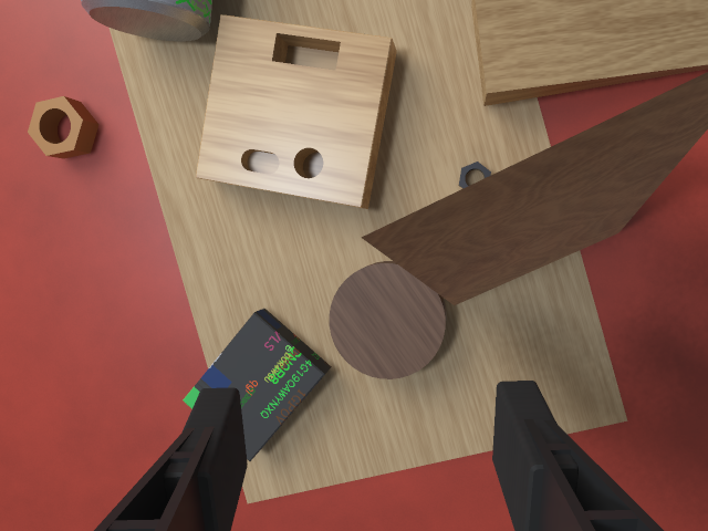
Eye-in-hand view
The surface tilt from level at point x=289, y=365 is 0°.
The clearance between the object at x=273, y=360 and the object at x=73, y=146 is 146mm.
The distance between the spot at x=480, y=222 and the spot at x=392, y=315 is 163mm.
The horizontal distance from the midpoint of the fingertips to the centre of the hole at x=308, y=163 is 97mm.
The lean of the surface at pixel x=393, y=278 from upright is 90°.
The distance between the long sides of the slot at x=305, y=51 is 15mm.
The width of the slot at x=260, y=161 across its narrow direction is 12mm.
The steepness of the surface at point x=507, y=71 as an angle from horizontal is 11°.
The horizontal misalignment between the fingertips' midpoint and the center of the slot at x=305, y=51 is 147mm.
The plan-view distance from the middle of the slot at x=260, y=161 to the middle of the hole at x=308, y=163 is 27mm.
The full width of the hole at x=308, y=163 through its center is 16mm.
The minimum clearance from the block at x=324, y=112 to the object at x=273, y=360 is 68mm.
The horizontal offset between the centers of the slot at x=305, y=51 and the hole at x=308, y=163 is 59mm.
